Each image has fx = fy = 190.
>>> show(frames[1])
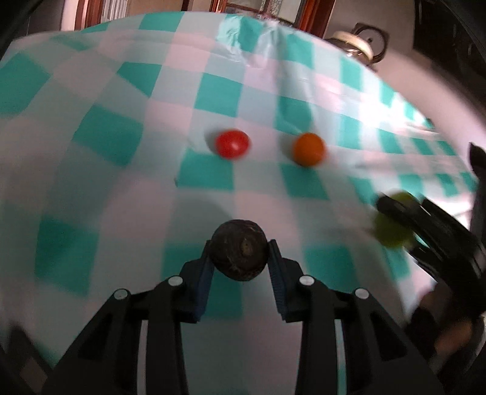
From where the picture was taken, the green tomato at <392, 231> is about 14.4 cm away.
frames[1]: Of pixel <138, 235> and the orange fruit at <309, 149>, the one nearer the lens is pixel <138, 235>.
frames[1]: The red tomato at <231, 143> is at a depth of 18.7 cm.
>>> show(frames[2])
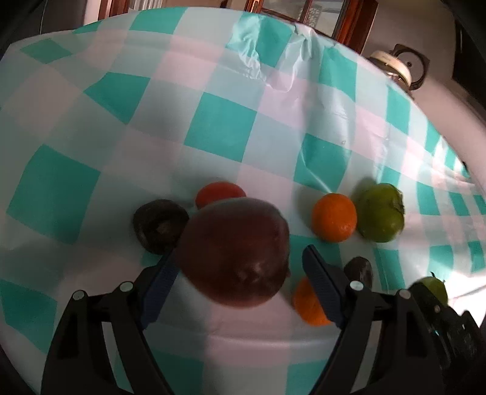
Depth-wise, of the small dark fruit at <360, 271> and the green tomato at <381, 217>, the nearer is the small dark fruit.
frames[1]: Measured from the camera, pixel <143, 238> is 12.2 cm away.
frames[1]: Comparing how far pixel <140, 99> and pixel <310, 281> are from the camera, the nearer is pixel <310, 281>.
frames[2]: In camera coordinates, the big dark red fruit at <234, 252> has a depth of 7.1 cm.
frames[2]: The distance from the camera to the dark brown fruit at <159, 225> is 10.8 cm.
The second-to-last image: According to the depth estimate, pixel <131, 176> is 13.1 cm from the camera.
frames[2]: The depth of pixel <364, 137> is 16.6 cm.
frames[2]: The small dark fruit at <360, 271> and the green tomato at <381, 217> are 6.4 cm apart.
